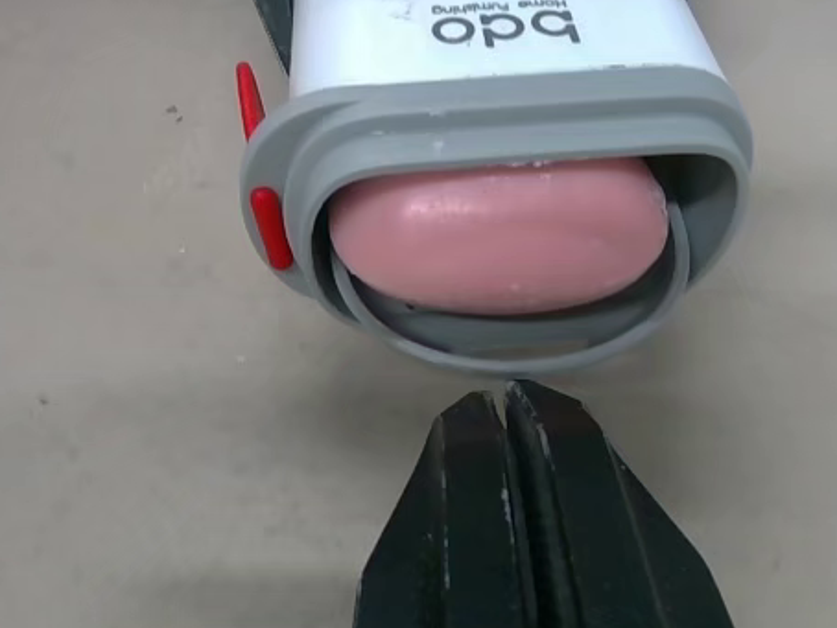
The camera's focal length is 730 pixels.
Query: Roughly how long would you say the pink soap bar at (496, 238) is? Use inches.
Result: It comes to about 1.8 inches.
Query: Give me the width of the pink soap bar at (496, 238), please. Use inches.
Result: Something like 0.8 inches.
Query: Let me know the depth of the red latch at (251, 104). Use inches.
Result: Close to 5.1 inches.
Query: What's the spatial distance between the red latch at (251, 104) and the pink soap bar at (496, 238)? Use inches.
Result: Close to 2.4 inches.
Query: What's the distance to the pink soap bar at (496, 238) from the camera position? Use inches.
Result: The camera is 3.7 inches from the pink soap bar at (496, 238).
